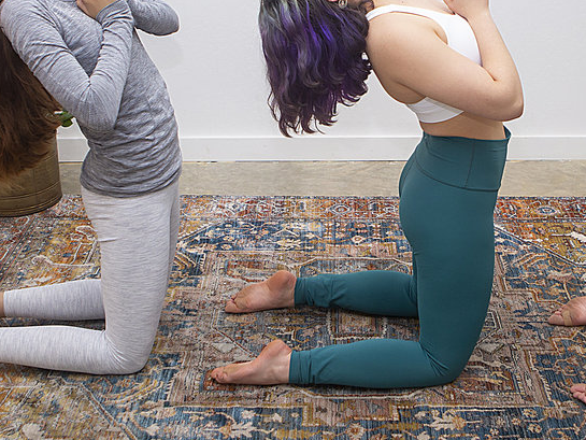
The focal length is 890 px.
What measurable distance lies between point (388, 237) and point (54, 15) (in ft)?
4.54

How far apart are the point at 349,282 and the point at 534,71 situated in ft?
4.92

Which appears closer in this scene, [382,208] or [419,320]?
[419,320]

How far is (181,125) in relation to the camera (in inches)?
142

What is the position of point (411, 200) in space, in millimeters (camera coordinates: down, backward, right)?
(-44, -2006, 269)

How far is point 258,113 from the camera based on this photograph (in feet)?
11.7

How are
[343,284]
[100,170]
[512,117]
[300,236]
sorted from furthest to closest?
[300,236] > [343,284] > [100,170] > [512,117]

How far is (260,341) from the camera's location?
240cm

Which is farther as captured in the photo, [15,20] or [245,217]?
[245,217]

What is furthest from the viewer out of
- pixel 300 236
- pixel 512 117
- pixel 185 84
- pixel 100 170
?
pixel 185 84

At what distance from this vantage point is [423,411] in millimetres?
2096

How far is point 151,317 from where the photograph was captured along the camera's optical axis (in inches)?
85.2

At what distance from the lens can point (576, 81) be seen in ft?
11.4

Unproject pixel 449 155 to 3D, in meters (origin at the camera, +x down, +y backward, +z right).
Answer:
(-0.14, -1.92, 0.34)

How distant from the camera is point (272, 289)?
2.49 m

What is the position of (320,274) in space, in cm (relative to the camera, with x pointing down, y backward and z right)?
(15, -257, 8)

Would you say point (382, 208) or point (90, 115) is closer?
point (90, 115)

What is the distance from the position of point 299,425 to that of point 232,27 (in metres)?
1.83

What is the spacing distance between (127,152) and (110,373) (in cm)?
58

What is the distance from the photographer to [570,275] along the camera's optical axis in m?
2.66

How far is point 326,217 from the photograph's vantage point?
3.06m

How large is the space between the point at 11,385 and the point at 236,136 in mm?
1617

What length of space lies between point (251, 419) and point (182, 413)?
0.53ft
